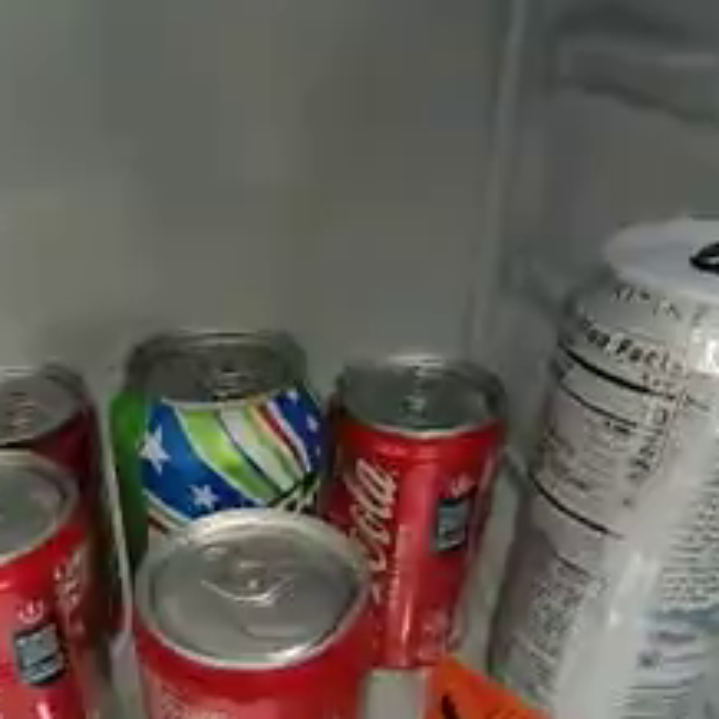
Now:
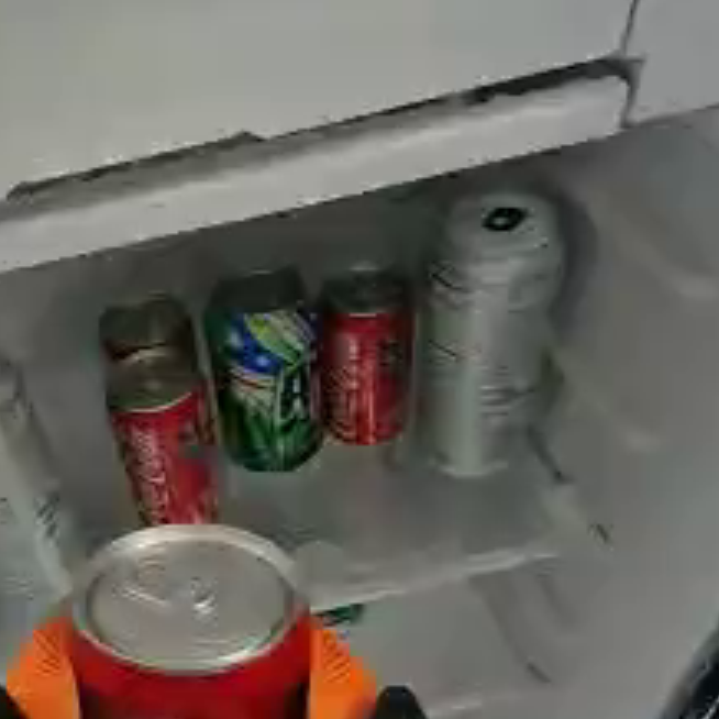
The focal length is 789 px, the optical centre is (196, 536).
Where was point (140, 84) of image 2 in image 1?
out of view
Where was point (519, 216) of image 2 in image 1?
out of view
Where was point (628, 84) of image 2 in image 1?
out of view
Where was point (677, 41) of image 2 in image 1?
out of view
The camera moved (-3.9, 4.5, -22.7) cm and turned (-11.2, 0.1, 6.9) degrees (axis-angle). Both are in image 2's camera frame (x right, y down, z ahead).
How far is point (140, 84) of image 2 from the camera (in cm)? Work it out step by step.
Match in image 1: out of view, so can't triangulate
Depth ≈ 22.9 cm
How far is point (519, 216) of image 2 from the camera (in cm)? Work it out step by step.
Match in image 1: out of view, so can't triangulate
Depth ≈ 39.3 cm
